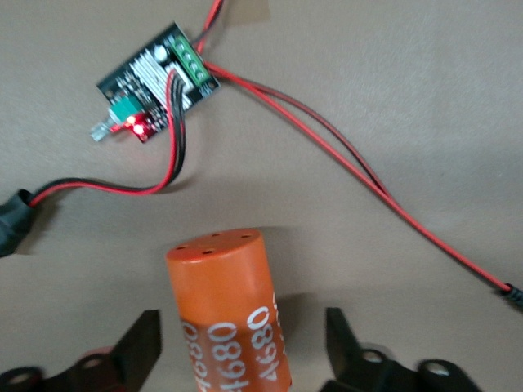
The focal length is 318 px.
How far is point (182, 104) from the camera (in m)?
0.149
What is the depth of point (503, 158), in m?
0.160
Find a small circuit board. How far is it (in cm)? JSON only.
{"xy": [159, 82], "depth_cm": 14.7}
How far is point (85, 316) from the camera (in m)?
0.177
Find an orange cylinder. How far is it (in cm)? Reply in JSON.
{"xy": [234, 315], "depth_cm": 13.2}
